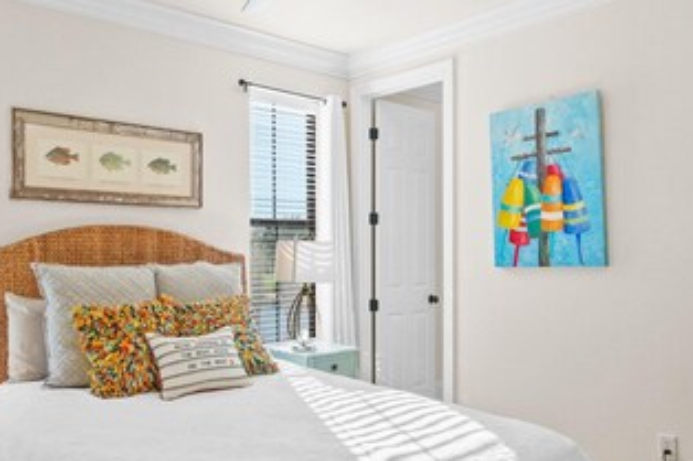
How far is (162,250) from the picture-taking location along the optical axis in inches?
139

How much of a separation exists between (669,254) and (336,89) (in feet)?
8.01

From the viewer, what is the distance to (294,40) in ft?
14.2

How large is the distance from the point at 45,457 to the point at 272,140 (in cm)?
297

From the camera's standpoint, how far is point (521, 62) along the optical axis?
12.7 ft

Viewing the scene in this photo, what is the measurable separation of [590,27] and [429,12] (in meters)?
0.87

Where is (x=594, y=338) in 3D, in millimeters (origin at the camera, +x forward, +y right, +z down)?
(3549, 1270, 576)

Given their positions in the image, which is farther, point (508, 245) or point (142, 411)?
point (508, 245)

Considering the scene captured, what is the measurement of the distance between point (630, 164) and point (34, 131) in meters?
3.02

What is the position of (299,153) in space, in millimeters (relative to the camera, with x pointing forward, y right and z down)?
(4585, -366, -546)

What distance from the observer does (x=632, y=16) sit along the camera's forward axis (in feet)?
11.4

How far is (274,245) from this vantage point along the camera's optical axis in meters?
4.33

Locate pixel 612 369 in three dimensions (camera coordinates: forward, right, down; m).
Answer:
(3.48, 1.33, 0.72)

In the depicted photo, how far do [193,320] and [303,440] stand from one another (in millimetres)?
1052

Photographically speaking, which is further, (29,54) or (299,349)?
(299,349)

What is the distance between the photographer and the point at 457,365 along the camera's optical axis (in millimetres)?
4093

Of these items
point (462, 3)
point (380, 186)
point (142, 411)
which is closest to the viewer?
point (142, 411)

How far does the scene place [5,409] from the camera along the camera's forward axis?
2275 mm

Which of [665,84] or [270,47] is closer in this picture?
[665,84]

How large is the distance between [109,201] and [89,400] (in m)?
1.36

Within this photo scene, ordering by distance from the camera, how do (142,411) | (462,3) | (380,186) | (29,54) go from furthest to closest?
(380,186)
(462,3)
(29,54)
(142,411)

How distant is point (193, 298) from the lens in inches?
123

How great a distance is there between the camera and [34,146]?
3.09 m
